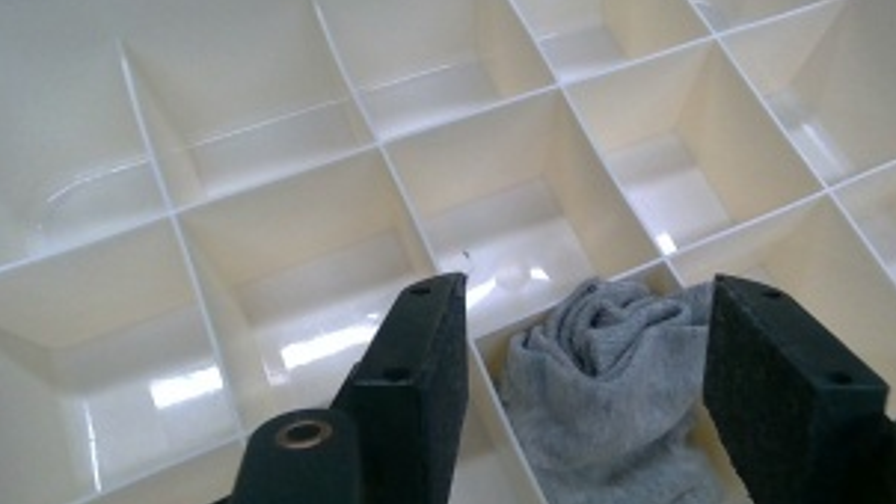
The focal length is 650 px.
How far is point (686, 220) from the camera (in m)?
0.233
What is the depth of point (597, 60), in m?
0.258
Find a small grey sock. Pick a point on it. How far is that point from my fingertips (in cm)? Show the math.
Where the fingertips would meet: at (583, 333), depth ~ 11.4 cm
Small grey sock: at (612, 413), depth ~ 14.4 cm
Forward = object depth - fingertip depth = 14.4 - 11.4 = 3.0 cm
Right of the fingertips ~ 0.9 cm
Down from the fingertips ~ 2.0 cm
Straight-line distance = sqrt(forward**2 + right**2 + down**2) = sqrt(3.0**2 + 0.9**2 + 2.0**2) = 3.7 cm
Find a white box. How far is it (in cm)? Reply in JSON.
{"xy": [31, 99], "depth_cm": 19.0}
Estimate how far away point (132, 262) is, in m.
0.175
